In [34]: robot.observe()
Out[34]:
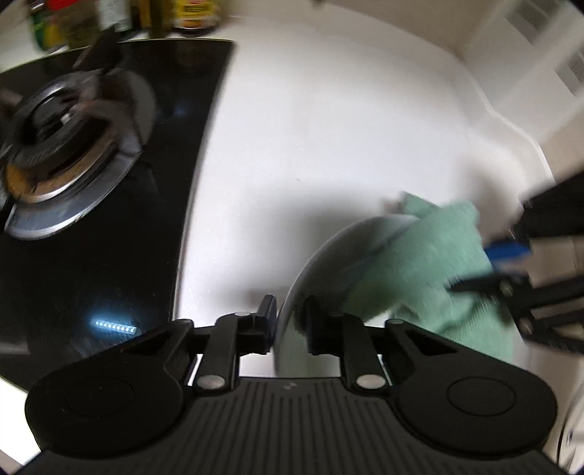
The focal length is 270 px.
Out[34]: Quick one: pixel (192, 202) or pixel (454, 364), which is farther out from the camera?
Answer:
Pixel (192, 202)
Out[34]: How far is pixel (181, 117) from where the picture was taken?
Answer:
Around 234 mm
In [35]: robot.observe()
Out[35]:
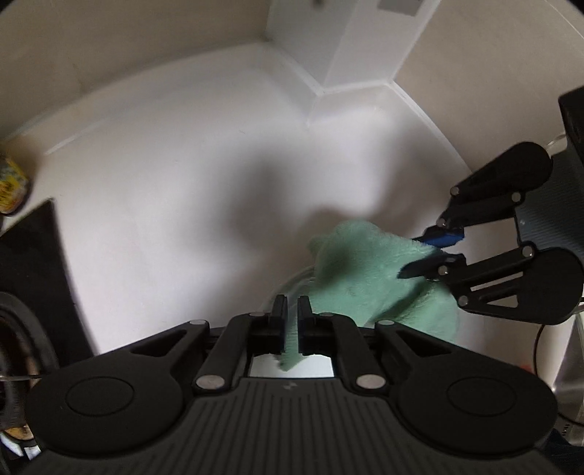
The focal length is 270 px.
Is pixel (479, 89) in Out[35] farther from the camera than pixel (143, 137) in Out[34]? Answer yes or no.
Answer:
Yes
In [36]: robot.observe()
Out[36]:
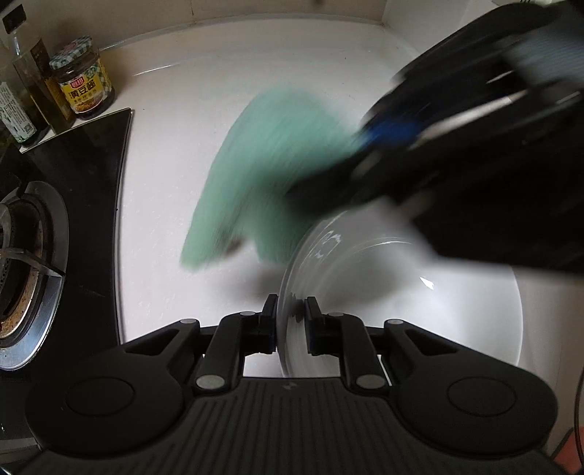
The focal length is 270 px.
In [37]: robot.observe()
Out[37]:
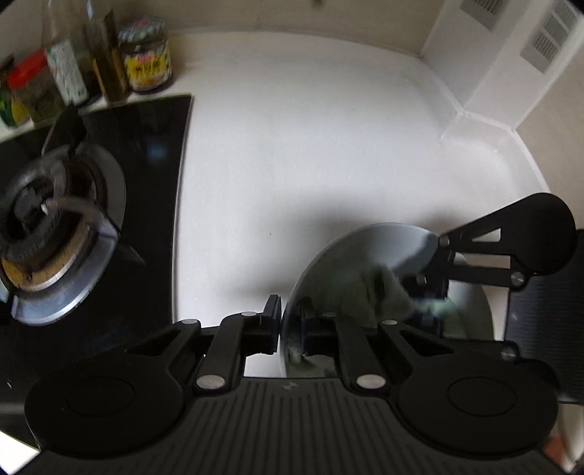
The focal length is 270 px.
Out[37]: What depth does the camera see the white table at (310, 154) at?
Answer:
Around 301 mm
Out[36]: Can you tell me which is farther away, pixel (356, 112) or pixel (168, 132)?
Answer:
Pixel (356, 112)
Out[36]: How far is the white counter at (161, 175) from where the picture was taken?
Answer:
Around 259 mm
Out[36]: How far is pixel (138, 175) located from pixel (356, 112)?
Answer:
Around 281 mm
